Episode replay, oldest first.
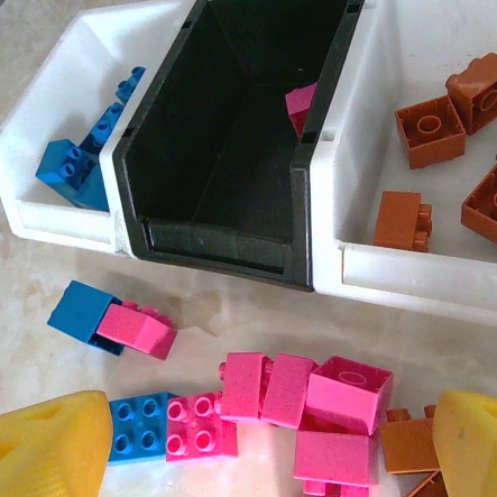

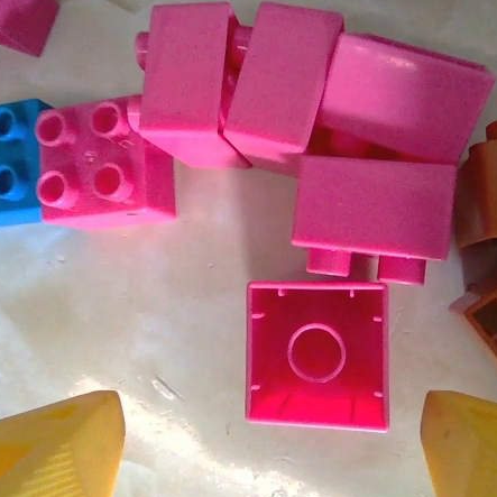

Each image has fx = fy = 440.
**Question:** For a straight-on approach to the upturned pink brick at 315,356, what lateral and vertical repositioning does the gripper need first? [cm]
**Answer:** 1.0 cm right, 0.7 cm up

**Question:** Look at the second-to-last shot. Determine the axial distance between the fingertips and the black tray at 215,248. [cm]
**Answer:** Around 15.5 cm

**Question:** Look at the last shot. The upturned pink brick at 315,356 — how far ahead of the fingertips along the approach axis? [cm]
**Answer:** Around 1.1 cm

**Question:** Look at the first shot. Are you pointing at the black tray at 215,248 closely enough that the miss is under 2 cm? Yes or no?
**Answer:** No

